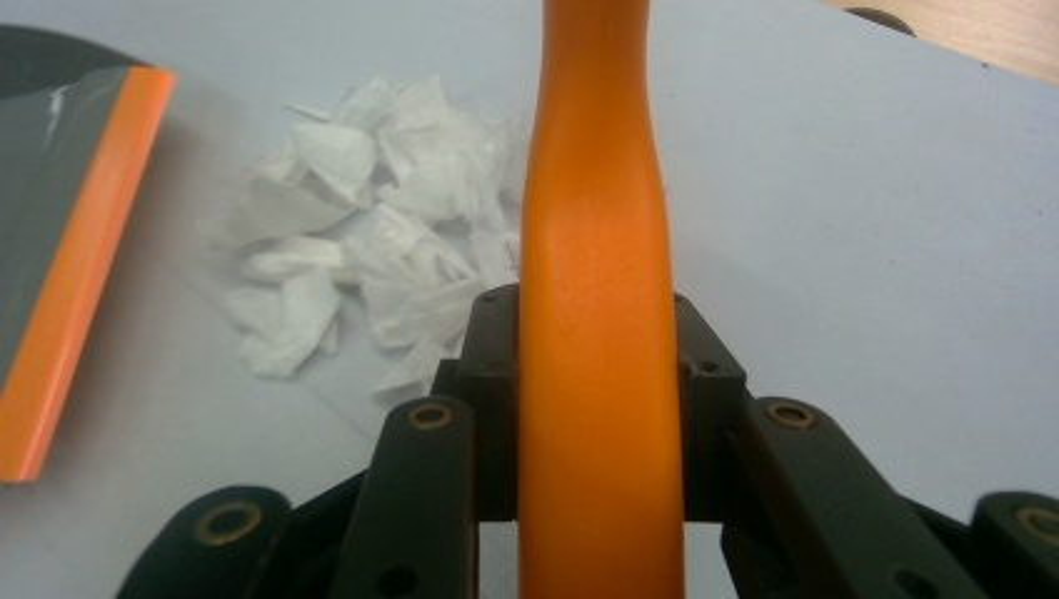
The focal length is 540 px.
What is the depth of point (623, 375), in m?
0.076
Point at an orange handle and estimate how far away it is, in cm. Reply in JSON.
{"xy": [600, 495], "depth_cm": 7.2}
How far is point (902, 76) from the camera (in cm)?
25.1
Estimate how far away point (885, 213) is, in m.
0.220
